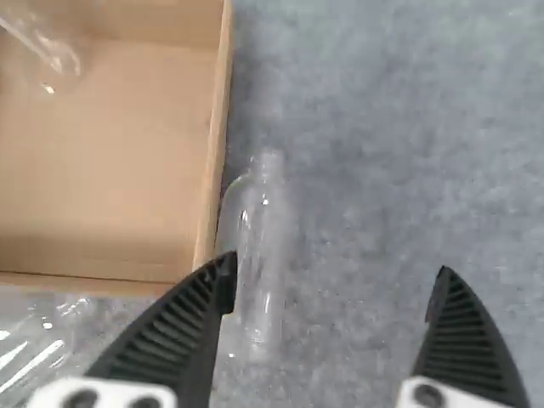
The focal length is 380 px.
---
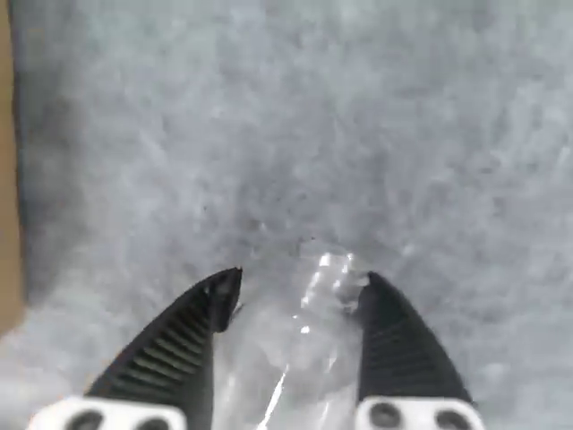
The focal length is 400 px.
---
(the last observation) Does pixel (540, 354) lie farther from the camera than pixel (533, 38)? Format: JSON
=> {"value": true}
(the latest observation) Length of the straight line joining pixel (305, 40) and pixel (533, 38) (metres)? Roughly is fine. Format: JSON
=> {"value_m": 0.07}
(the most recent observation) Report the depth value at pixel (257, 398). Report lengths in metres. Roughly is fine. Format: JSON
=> {"value_m": 0.14}
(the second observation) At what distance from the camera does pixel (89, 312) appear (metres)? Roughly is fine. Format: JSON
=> {"value_m": 0.13}
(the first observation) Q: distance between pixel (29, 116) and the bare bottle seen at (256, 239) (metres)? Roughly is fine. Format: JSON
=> {"value_m": 0.18}
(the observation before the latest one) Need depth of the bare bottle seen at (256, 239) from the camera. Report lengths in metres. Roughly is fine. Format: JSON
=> {"value_m": 0.23}
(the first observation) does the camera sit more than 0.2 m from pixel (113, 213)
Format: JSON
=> {"value": true}
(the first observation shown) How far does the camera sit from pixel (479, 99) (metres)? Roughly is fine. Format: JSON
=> {"value_m": 0.25}
